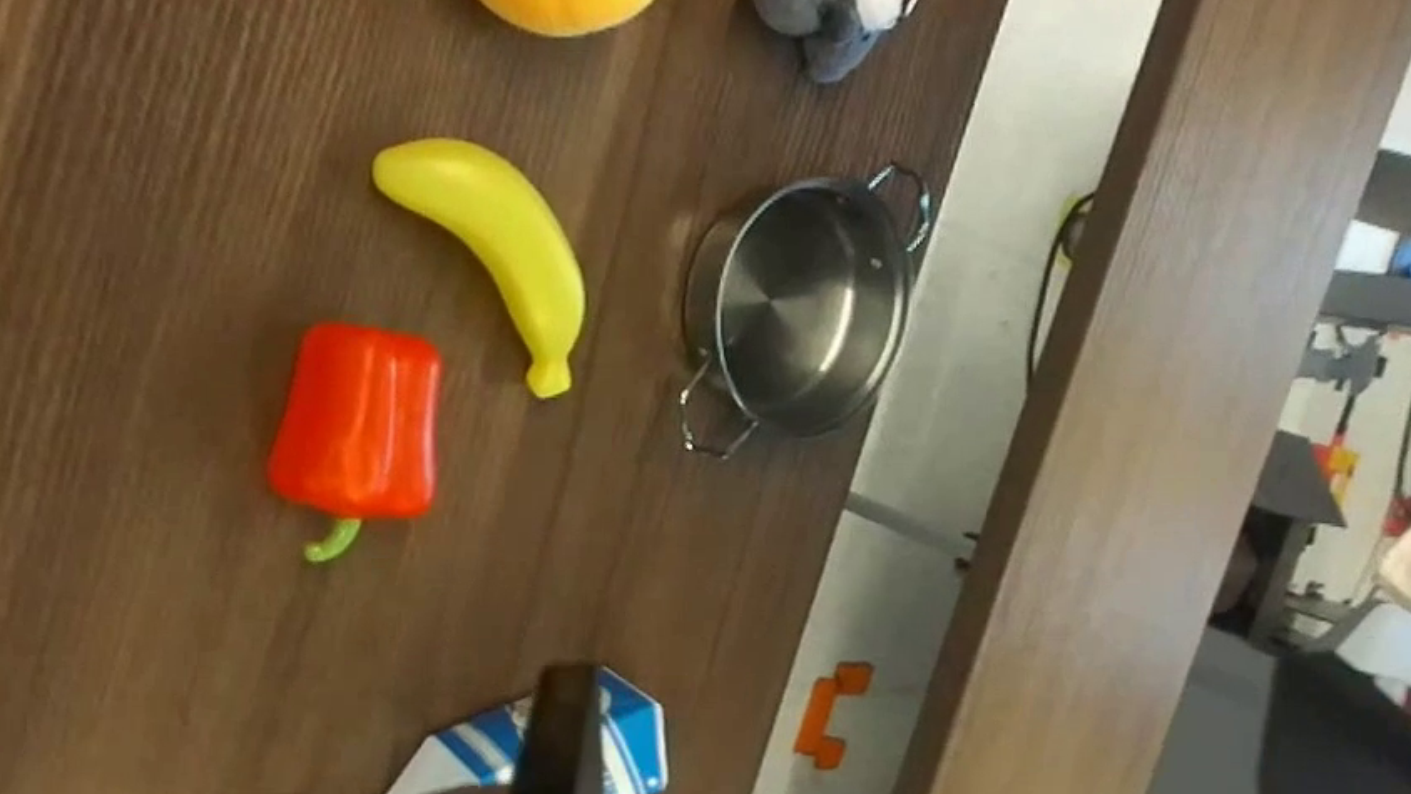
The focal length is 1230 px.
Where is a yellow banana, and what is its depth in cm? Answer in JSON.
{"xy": [447, 181], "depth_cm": 36.9}
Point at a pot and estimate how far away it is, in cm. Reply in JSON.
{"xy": [804, 268], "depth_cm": 48.7}
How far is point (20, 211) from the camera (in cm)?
32.8
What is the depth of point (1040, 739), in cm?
43.4
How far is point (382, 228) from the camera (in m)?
0.388
